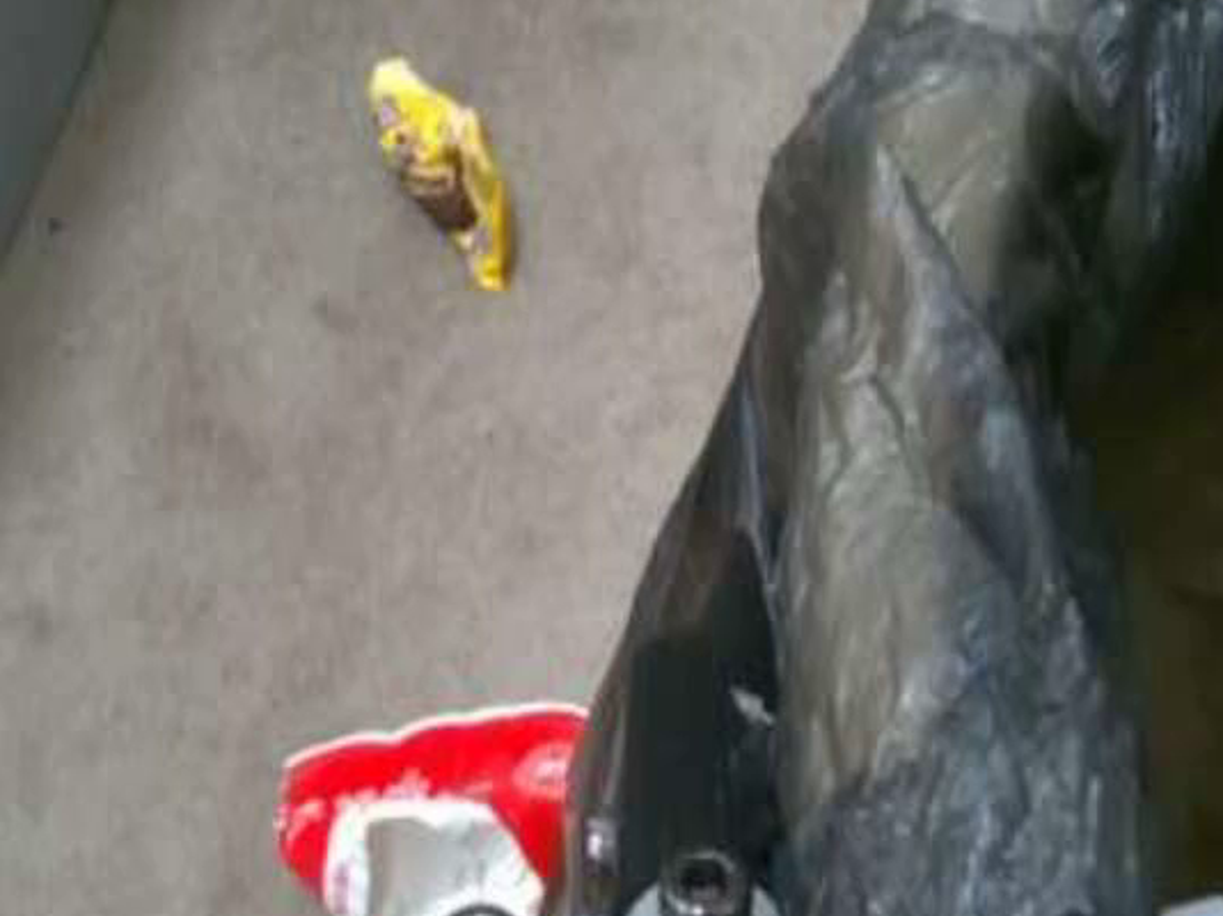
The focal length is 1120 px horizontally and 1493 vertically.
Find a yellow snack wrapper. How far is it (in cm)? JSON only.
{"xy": [431, 136], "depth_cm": 76.4}
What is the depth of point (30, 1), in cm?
79.8
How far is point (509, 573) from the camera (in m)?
0.628
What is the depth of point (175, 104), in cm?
85.7
